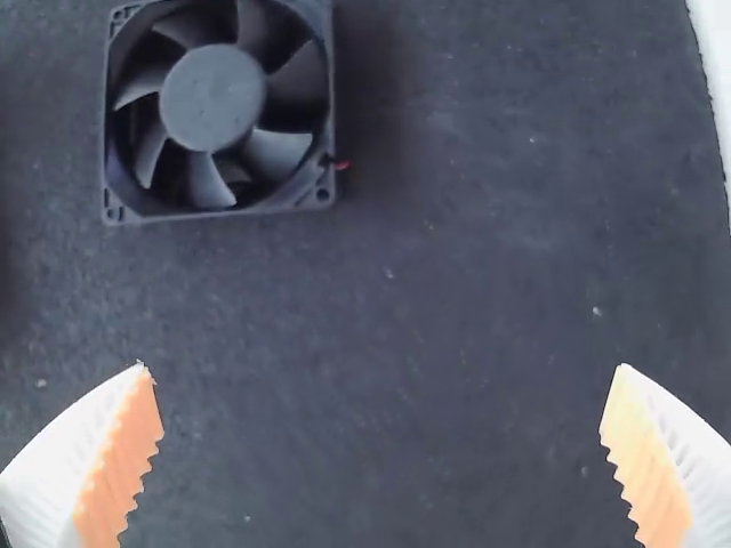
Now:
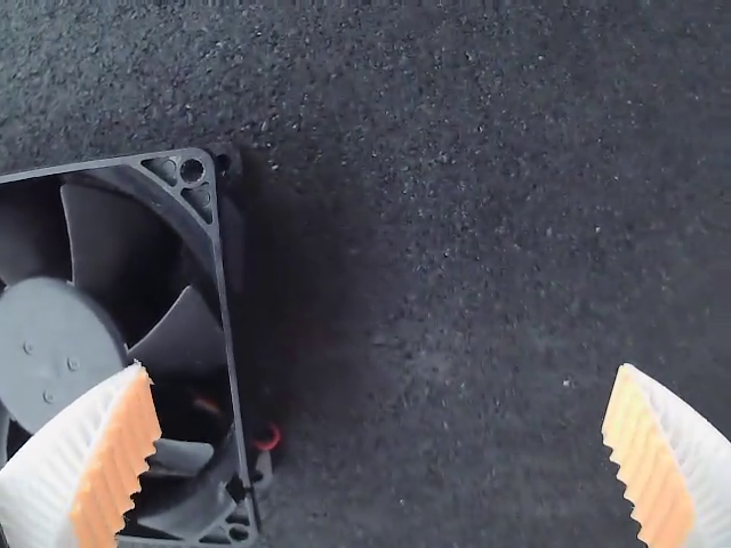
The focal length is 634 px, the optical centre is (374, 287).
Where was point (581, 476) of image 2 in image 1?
[552, 210]
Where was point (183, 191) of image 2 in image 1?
out of view
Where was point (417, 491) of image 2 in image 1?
[438, 213]
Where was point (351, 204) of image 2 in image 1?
[392, 29]
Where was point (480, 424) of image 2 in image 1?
[476, 161]
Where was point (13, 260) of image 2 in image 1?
[193, 38]
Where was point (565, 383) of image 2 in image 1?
[529, 137]
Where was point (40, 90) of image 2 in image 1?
out of view
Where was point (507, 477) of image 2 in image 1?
[499, 205]
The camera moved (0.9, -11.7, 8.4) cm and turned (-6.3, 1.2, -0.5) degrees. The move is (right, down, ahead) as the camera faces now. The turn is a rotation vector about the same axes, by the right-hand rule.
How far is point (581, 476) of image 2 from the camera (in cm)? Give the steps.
Match in image 1: (552, 210)
Lens distortion: too large to triangulate
Estimated depth ≈ 17.1 cm
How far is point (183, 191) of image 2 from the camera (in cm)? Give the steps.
Match in image 1: out of view, so can't triangulate
Estimated depth ≈ 12.0 cm
